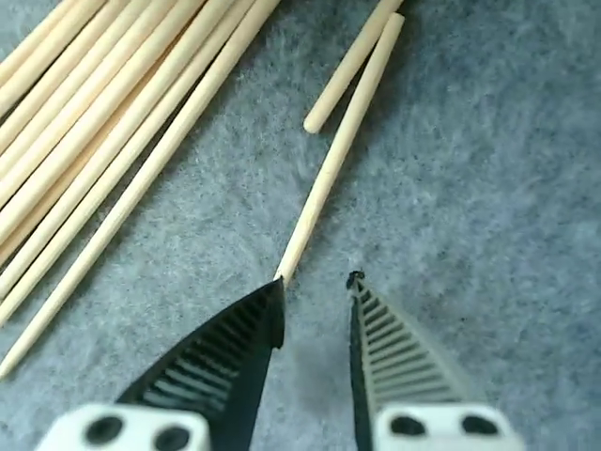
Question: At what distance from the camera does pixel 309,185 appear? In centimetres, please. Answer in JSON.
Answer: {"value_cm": 14.6}

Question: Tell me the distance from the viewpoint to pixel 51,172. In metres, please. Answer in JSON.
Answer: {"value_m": 0.156}

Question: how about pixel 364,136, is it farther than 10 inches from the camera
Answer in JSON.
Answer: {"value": false}

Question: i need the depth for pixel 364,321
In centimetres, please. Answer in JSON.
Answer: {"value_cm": 10.9}

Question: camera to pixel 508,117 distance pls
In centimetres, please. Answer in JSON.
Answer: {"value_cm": 13.2}

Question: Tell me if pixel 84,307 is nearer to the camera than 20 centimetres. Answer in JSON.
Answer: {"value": true}

